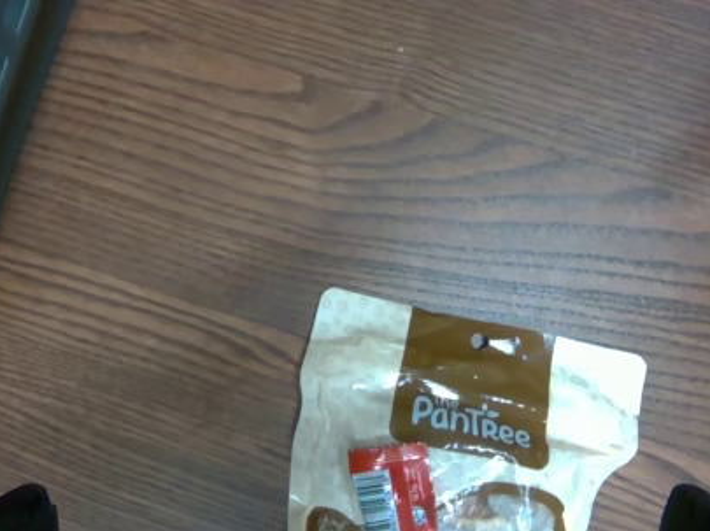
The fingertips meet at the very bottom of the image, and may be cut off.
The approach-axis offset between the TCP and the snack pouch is 14.5 cm.
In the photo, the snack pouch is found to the right of the gripper.
